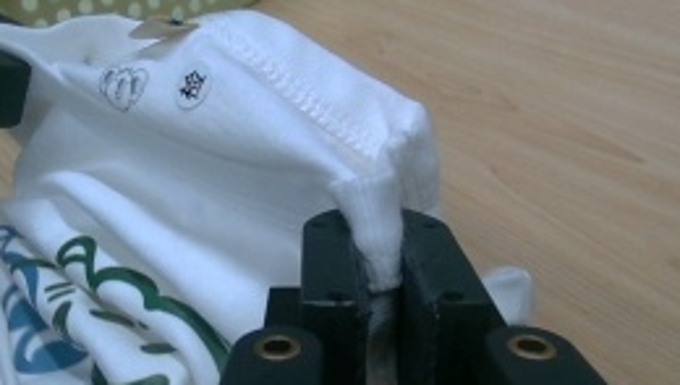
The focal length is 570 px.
- For the T-shirt at x=202, y=127 and pixel x=56, y=179, whose distance to the camera is larger?
- Pixel x=56, y=179.
- depth check: pixel x=223, y=284 vs pixel x=108, y=312, which is farther
- Pixel x=108, y=312.
- i need the depth for pixel x=273, y=195
A rough figure will do.
- Roughly 10 cm.
- What's the camera's distance to pixel x=349, y=323? A rough figure will do.
- Roughly 7 cm.
- Can you estimate how far the T-shirt at x=202, y=127 is from pixel x=273, y=195? A rough figure will do.
- Roughly 2 cm.
